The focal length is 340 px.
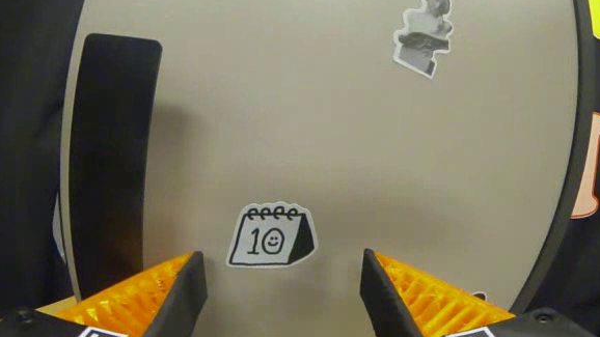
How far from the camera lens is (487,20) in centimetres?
16.5

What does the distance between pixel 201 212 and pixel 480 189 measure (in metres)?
0.160

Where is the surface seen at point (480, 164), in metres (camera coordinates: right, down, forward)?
(0.109, 0.001, 0.180)

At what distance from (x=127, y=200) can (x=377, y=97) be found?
0.426ft

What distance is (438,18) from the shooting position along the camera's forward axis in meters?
0.157

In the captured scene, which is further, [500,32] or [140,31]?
[500,32]

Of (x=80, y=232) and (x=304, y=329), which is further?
(x=304, y=329)

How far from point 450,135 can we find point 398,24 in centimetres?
7.4

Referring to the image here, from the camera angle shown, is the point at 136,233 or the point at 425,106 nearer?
the point at 136,233

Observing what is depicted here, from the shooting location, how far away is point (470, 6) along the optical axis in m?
0.161

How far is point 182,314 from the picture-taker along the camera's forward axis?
0.112 m

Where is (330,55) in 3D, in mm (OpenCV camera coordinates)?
(15, -60, 147)

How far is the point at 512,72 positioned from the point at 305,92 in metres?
0.142

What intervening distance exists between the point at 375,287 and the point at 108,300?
10.6 cm

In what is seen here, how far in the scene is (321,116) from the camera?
0.152 metres

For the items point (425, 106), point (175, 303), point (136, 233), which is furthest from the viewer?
point (425, 106)

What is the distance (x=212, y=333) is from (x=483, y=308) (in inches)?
5.44

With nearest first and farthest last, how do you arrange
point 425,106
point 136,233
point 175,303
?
point 175,303 < point 136,233 < point 425,106

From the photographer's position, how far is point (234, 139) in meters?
0.145

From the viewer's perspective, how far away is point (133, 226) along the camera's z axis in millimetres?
135

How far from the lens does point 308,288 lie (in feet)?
0.554

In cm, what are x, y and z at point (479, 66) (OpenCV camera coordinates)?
(10.8, -6.4, 16.8)

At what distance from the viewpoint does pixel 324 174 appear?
0.158 meters
